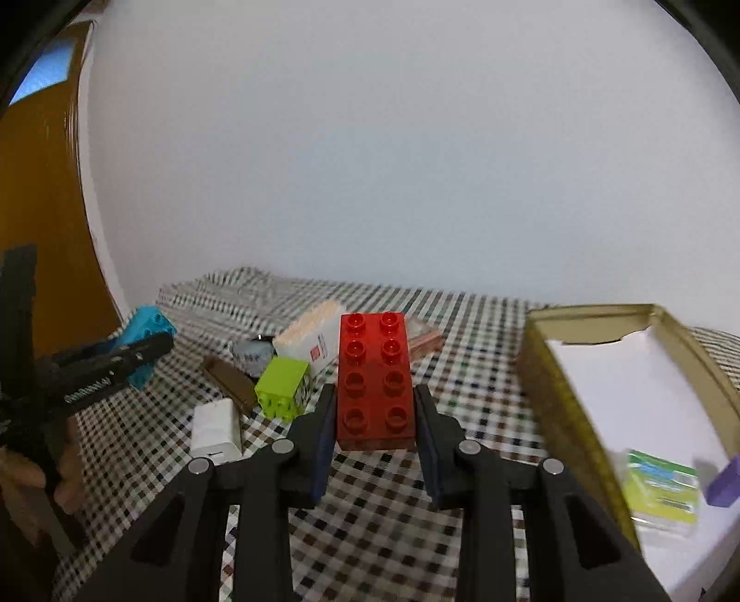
the green box @ 283,387 depth value	0.179 metres
the red box @ 373,381 distance from lens	0.113 metres
the red box @ 373,381 span across	0.030 metres
